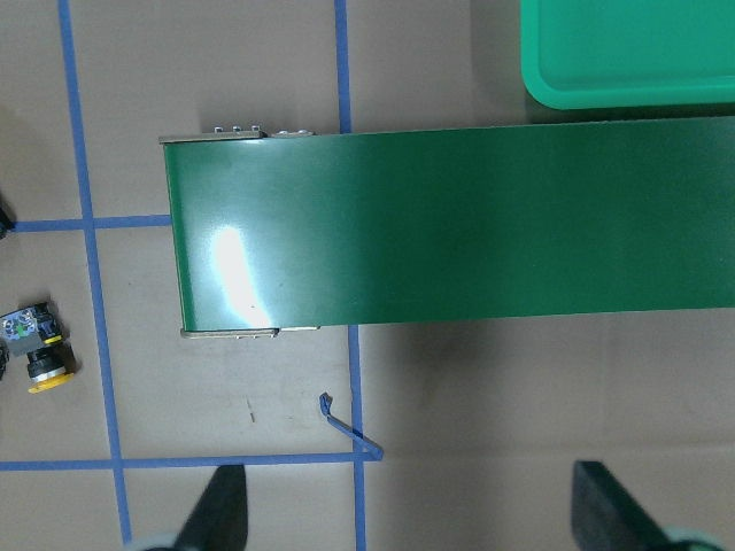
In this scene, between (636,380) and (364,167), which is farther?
(636,380)

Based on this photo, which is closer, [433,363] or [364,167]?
[364,167]

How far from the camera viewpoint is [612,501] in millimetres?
122

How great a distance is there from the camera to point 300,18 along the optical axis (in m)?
0.459

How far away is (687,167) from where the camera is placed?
0.405m

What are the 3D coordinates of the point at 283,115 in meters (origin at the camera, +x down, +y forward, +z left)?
(-0.142, 0.472, 0.079)

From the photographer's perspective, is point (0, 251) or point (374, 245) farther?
point (0, 251)

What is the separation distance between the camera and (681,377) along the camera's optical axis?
50.9cm

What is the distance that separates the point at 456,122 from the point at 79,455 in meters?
0.486

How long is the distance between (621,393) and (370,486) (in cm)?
26.2

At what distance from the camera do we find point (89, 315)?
503 millimetres

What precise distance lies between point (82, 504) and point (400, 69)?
52.6 centimetres

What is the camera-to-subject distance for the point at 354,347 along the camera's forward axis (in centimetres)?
50.6

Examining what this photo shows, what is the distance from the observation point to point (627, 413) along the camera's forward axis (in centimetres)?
51.6

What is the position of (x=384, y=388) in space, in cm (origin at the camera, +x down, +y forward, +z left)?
(11.0, 51.3, -1.1)

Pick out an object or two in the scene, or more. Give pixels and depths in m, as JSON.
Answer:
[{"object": "yellow button", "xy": [40, 346], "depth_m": 0.477}]

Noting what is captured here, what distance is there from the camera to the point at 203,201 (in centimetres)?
41.2

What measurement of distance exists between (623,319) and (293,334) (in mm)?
311
